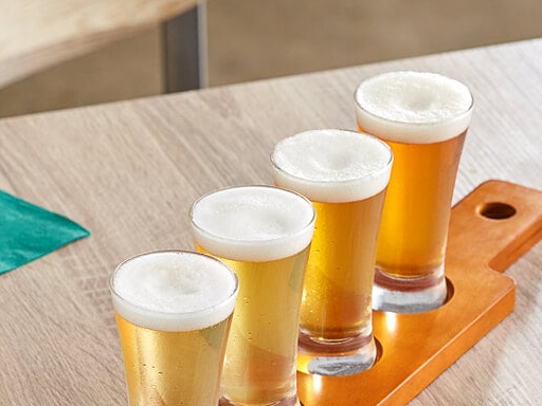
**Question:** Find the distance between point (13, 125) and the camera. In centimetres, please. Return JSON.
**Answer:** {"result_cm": 130.4}

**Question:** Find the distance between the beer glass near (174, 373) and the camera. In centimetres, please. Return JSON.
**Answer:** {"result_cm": 87.3}

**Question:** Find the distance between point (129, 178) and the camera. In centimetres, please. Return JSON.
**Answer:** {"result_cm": 123.7}

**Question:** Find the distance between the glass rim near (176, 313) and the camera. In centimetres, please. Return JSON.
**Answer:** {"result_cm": 85.1}

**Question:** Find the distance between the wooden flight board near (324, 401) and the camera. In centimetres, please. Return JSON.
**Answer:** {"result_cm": 100.1}

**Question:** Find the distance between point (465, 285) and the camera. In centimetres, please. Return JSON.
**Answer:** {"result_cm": 111.5}

